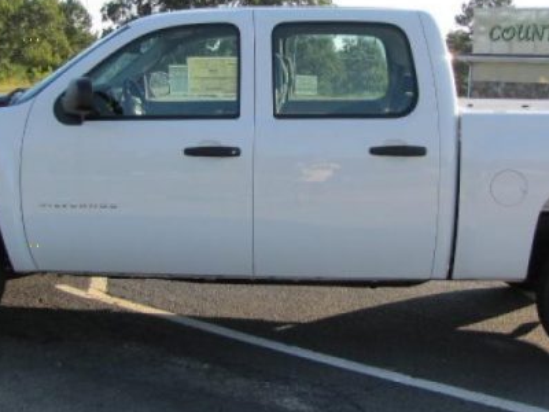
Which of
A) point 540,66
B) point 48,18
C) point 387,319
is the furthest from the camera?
point 48,18

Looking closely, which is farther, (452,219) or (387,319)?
(387,319)

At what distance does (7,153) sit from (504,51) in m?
34.8

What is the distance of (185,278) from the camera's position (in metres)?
5.30

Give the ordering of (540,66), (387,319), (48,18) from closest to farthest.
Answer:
(387,319)
(540,66)
(48,18)

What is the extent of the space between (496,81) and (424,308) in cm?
3274

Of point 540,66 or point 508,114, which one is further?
point 540,66

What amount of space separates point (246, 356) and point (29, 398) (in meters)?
1.32

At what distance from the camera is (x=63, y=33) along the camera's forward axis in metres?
73.2

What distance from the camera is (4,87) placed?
169 feet

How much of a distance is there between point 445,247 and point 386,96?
93 centimetres

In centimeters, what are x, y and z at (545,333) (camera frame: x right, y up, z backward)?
(176, -82, -576)

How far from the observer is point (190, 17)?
17.4 ft

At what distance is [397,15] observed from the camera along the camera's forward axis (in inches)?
206

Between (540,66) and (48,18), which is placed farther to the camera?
(48,18)

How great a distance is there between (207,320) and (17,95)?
6.37 ft

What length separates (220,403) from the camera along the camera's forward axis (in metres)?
4.68

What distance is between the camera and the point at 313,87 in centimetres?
516

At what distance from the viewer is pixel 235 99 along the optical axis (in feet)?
16.9

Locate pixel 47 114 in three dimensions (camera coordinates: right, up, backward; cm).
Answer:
(-133, 53, -523)

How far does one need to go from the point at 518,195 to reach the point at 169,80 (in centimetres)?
213

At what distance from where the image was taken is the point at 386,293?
700 centimetres

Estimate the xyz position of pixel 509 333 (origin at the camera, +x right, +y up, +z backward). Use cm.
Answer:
(160, -86, -603)
